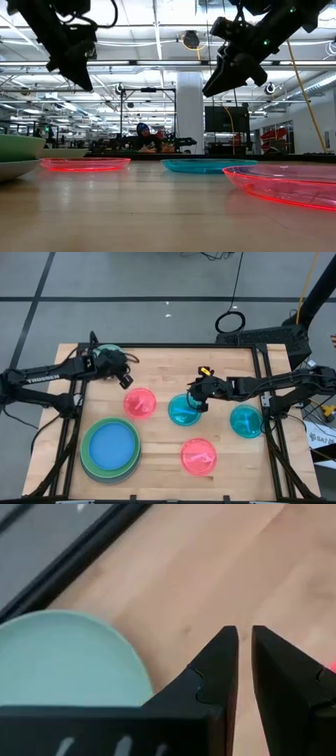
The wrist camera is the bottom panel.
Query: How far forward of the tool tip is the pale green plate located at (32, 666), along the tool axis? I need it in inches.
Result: 5.7 in.
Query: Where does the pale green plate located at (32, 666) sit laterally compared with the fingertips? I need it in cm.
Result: 17.0 cm to the left.
